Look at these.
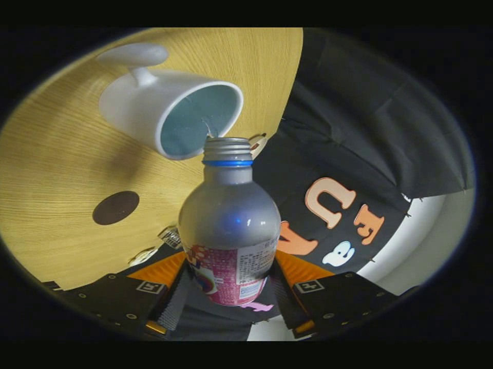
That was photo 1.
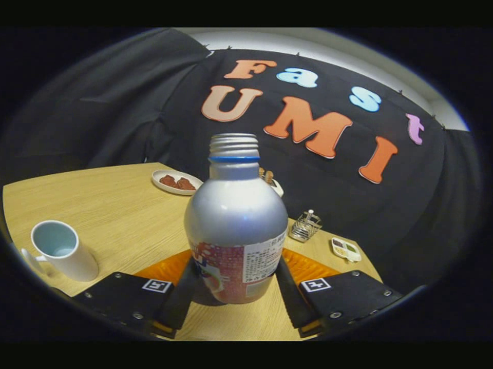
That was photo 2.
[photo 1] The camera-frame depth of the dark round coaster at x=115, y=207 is 21.4 centimetres.
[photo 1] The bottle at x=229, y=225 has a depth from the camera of 8.6 centimetres.
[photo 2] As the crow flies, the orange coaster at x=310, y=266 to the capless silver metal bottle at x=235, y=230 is 7.2 centimetres.
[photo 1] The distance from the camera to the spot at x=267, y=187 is 88.0 centimetres.
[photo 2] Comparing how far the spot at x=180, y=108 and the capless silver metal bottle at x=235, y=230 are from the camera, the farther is the spot at x=180, y=108.
